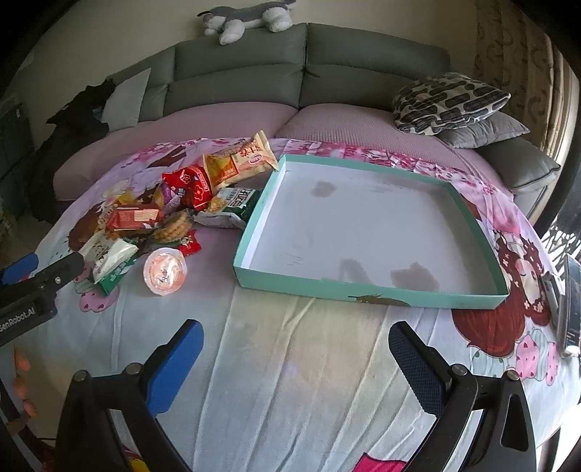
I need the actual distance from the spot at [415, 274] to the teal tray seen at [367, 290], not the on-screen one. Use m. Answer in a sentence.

Taking depth into account, the spot at [415, 274] and the teal tray seen at [367, 290] are 0.077 m apart.

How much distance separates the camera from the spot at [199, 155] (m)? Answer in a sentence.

The spot at [199, 155] lies at roughly 0.394 m from the camera.

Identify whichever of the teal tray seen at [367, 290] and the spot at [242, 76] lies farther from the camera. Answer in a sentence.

Of the teal tray seen at [367, 290] and the spot at [242, 76], the camera is farther from the spot at [242, 76].

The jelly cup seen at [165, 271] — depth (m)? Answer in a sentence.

The camera is separated from the jelly cup seen at [165, 271] by 0.194 m.

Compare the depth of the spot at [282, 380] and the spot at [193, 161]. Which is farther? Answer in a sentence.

Of the spot at [282, 380] and the spot at [193, 161], the more remote from the camera is the spot at [193, 161].

